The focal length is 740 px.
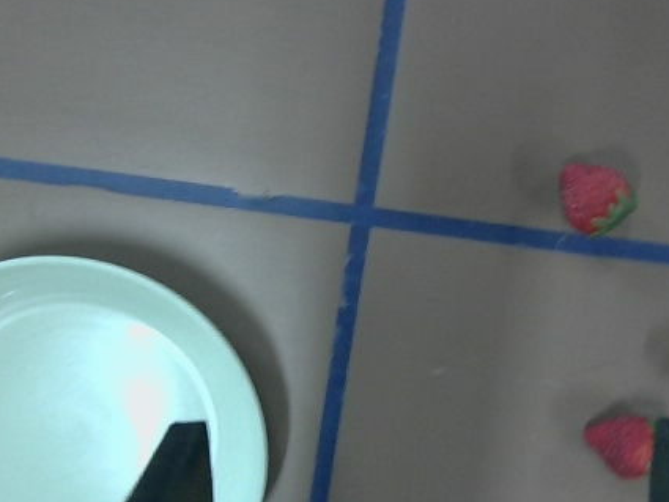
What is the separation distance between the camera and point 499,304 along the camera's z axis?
1.193ft

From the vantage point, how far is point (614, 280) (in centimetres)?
35.9

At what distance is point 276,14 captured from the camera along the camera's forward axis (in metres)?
0.342

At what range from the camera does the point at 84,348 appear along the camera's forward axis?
14.54 inches

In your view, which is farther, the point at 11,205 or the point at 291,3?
the point at 11,205

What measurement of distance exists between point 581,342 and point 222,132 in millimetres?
205

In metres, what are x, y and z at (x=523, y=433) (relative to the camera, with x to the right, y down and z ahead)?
(0.098, 0.095, 0.377)

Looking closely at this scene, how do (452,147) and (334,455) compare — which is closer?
(452,147)

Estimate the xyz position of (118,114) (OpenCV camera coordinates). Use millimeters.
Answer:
(-101, -64, 354)

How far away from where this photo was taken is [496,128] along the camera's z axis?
34.7 cm

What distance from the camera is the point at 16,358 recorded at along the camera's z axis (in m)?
0.372

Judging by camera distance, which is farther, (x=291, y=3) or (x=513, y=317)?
(x=513, y=317)

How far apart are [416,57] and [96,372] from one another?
0.218 metres

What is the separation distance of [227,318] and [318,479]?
98mm

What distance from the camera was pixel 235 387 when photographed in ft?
1.176

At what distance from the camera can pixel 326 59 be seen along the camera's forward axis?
34.5 cm

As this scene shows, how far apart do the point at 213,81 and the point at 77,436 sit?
190mm

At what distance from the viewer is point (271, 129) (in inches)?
13.86

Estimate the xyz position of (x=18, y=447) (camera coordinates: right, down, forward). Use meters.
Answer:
(-0.160, 0.100, 0.381)

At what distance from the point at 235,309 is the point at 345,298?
5.5 centimetres

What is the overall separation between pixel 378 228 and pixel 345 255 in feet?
0.069
